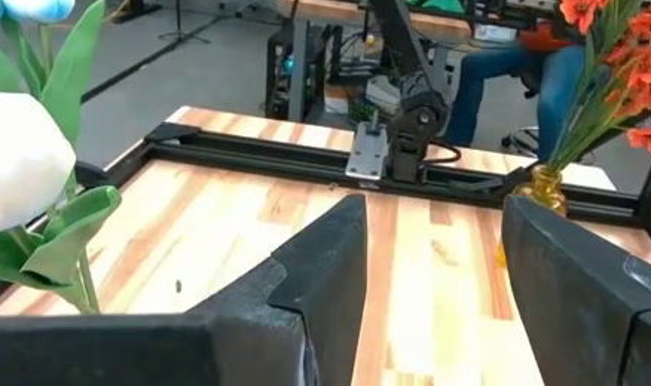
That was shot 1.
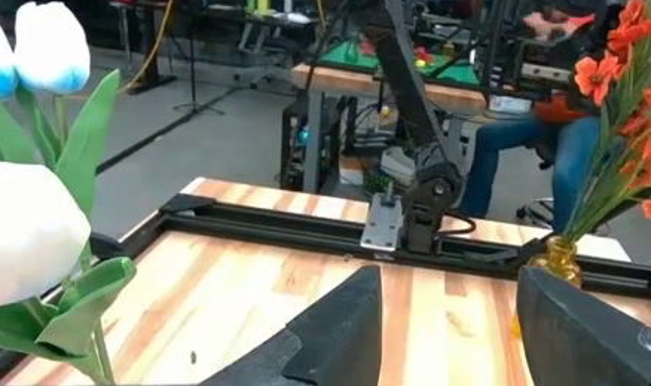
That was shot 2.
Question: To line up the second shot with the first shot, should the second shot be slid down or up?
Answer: up

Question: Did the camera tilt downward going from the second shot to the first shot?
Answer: yes

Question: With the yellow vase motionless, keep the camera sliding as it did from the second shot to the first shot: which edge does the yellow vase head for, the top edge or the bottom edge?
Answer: the top edge

